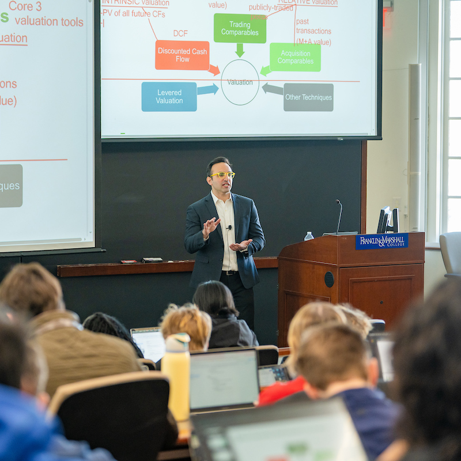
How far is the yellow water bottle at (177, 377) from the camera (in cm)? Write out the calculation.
Edges: (176, 333), (176, 420)
True size ≈ 29.0 cm
Size in the image = 420 − 333 = 87 px
Focal length ≈ 1650 px
Distance from the camera = focal length × true size ÷ size in the image = 1650 × 29.0 ÷ 87 = 550.0 cm
